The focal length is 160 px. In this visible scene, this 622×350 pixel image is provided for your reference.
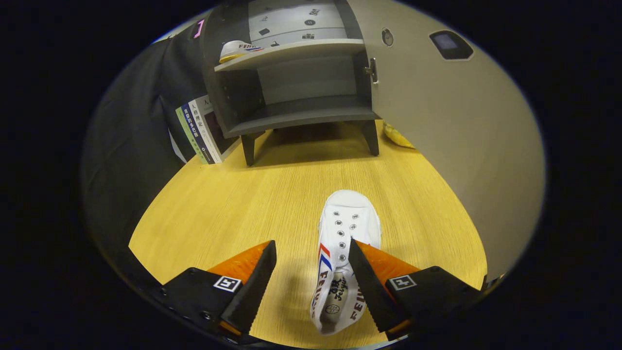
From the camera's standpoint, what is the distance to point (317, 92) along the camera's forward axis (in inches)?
18.30

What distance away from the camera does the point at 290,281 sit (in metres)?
0.175

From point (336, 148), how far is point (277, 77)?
1.203 ft

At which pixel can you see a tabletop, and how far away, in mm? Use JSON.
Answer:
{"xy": [272, 194], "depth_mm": 304}

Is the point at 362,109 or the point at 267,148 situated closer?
the point at 362,109

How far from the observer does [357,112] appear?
28.5cm

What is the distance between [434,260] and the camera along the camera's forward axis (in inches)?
5.92

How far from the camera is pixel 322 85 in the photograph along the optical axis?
1.469ft

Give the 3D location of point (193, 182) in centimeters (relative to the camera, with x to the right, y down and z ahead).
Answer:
(-38.8, 0.2, 39.8)

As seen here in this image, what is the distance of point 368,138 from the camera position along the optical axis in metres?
0.332

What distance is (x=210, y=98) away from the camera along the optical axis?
233 millimetres

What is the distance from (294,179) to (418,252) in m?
0.274

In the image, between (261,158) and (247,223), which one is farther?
(261,158)

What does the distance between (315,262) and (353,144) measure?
1.073ft

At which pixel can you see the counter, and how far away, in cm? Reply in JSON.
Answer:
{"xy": [233, 209], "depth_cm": 29.1}

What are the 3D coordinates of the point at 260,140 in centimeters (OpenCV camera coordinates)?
(-18.7, -15.8, 50.2)

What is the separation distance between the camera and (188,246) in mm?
229

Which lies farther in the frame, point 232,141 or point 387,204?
point 232,141

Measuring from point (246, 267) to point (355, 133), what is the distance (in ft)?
1.461
